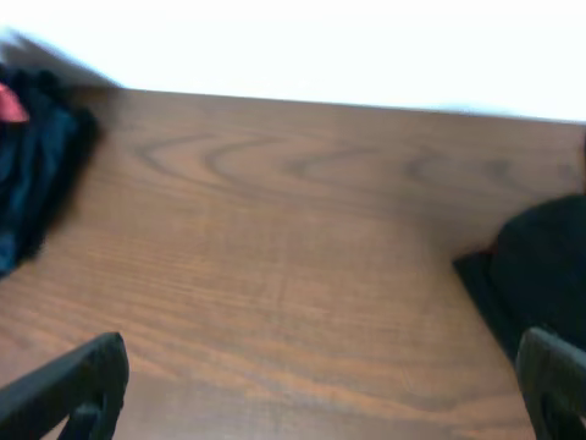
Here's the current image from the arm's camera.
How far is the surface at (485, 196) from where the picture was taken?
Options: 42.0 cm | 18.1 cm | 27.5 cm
42.0 cm
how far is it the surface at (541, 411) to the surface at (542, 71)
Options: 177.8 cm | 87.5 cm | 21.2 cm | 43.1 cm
43.1 cm
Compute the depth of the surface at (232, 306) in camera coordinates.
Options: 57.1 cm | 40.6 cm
40.6 cm
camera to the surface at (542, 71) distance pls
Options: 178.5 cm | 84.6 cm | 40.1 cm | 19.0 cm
40.1 cm
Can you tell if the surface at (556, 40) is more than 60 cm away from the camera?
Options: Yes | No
No
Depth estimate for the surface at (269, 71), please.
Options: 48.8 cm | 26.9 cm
48.8 cm
